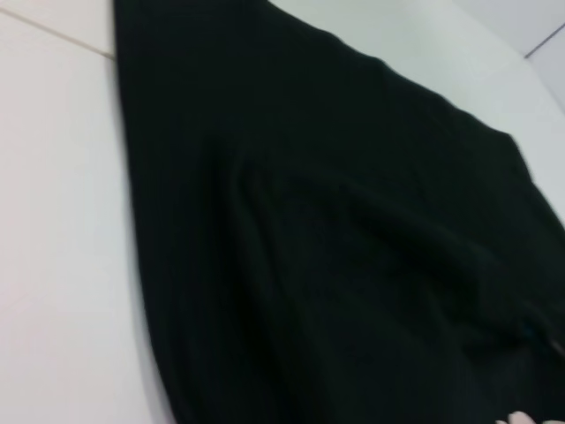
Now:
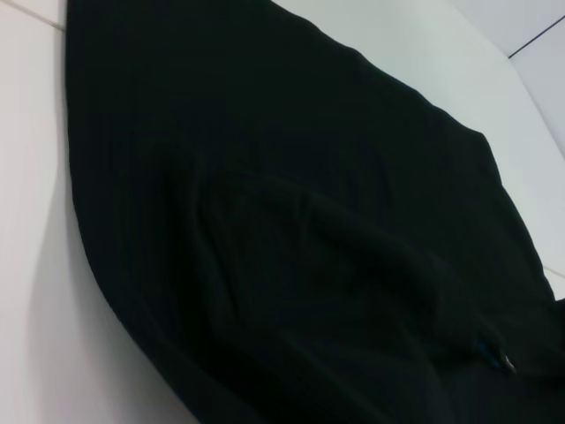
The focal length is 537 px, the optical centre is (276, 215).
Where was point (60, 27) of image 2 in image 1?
[109, 56]
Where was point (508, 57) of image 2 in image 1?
[524, 57]
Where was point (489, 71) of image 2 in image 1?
[508, 73]
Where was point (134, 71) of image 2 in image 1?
[179, 92]
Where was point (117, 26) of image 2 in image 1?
[160, 52]
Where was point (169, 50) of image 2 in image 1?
[207, 71]
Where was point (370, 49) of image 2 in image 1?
[391, 58]
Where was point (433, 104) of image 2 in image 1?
[457, 107]
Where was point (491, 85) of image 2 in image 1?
[511, 85]
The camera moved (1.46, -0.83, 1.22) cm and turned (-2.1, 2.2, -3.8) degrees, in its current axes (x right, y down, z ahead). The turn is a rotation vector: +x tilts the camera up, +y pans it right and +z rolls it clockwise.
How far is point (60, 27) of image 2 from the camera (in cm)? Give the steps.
Match in image 1: (109, 56)
Lens distortion: small
With the camera's turn undone = (109, 56) rotated by (2.1, -2.2, 3.8) degrees = (96, 20)
Disparity in x = 96 − 60 = 36 px
Pixels from centre = 96 − 276 = -180 px
Depth = (focal length × move right − pixels from centre × move ahead) ÷ disparity = (537 × 1.46 − (-180) × 1.22) ÷ 36 = (784.02 − (-219.6)) ÷ 36 = 1003.62 ÷ 36 = 27.9 cm
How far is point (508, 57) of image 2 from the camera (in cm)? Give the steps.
Match in image 1: (524, 57)
Lens distortion: small
With the camera's turn undone = (524, 57) rotated by (2.1, -2.2, 3.8) degrees = (512, 54)
Disparity in x = 512 − 508 = 4 px, too small to triangulate
Estimated depth ≈ 109.3 cm
